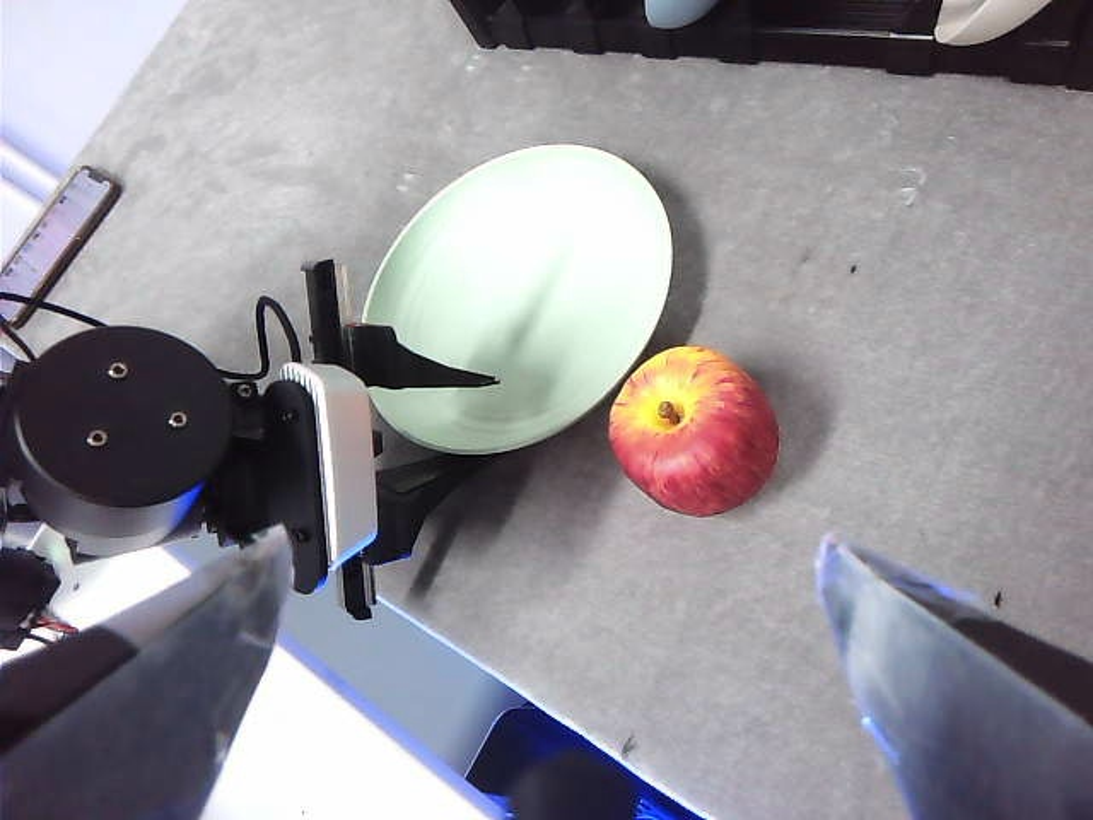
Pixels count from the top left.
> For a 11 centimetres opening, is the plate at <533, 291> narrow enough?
nope
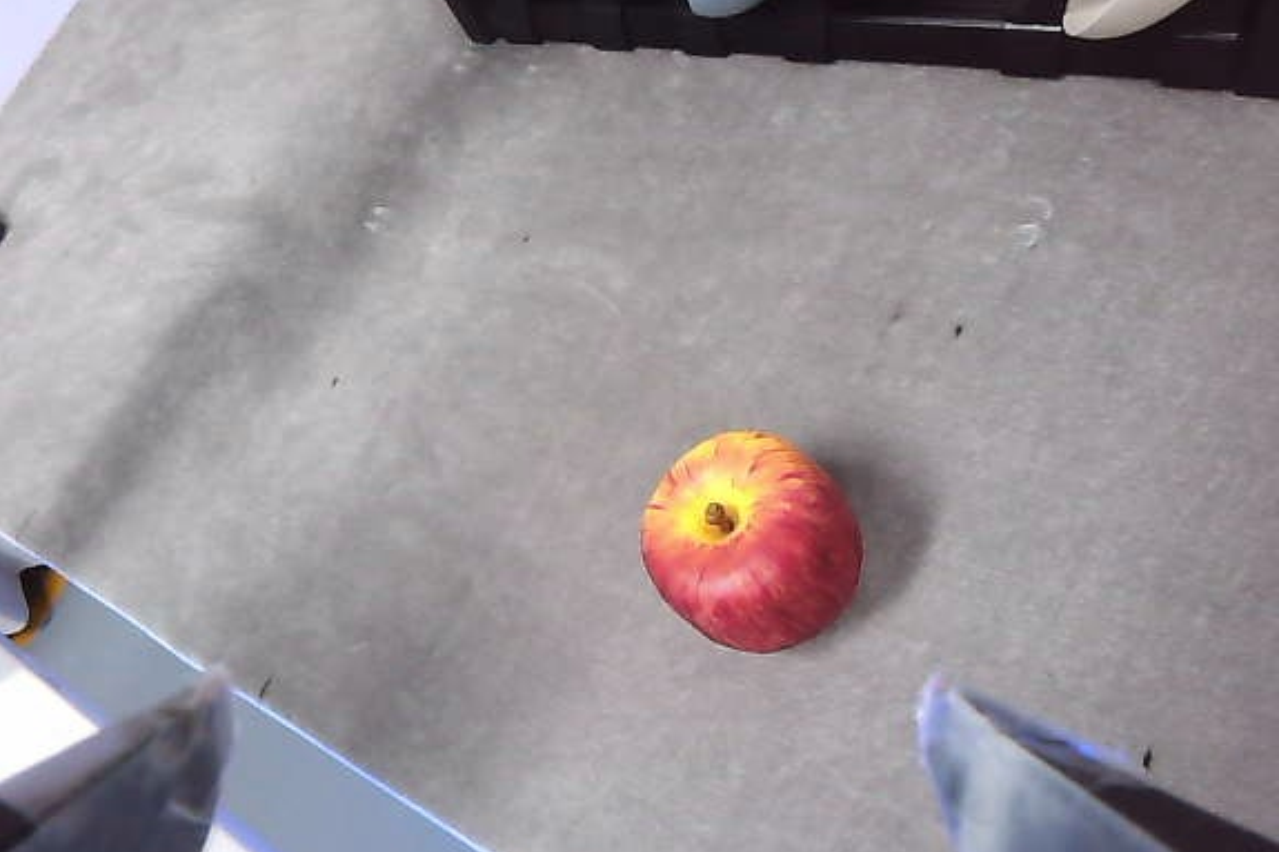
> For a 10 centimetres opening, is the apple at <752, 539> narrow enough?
yep
